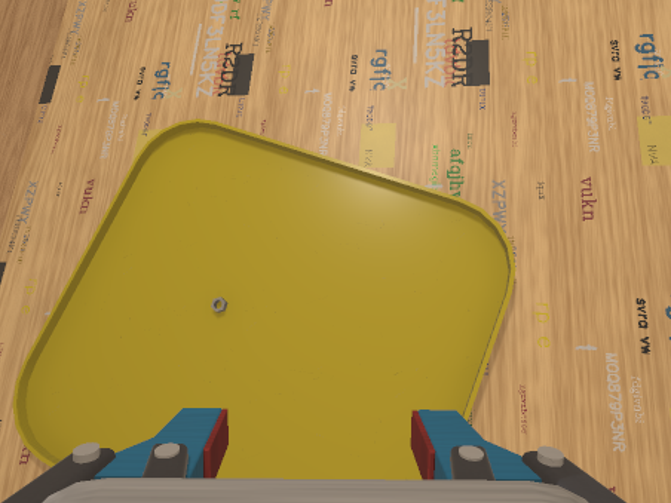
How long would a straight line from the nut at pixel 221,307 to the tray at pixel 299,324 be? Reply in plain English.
They're about 5.7 centimeters apart.
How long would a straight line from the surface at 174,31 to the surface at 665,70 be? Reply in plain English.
They're about 39.8 centimeters apart.
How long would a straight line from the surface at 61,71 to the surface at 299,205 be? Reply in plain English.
They're about 27.9 centimeters apart.
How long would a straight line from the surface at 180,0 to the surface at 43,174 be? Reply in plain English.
They're about 20.3 centimeters apart.
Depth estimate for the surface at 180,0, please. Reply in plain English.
I'd say 42.8 centimeters.
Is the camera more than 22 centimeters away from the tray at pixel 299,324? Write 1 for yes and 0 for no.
1
